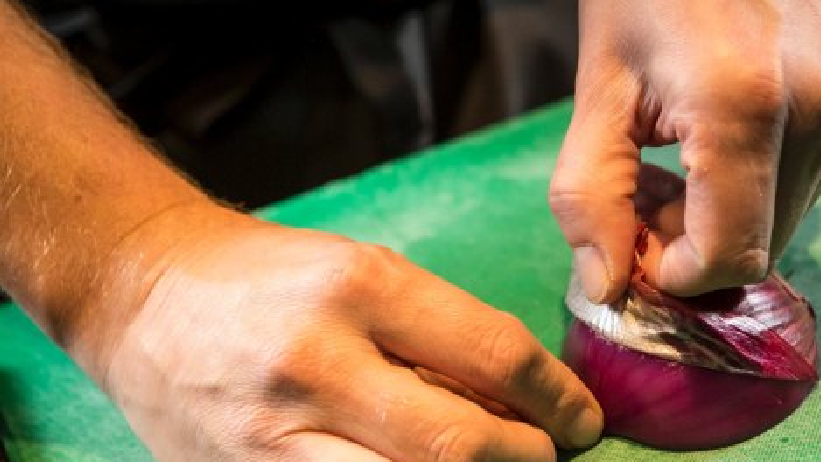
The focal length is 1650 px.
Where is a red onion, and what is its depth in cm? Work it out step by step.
Location: (695, 361)
Edge pixels: (568, 364), (816, 359)
Span in pixels = sqrt((816 - 568)^2 + (364 - 359)^2) = 248 px
Real span: about 8.0 cm
Depth = focal length * real span / span in pixels = 1650 * 8.0 / 248 = 53.2 cm
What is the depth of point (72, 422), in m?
0.61
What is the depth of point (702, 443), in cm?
53.3
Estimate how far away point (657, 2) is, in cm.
52.5
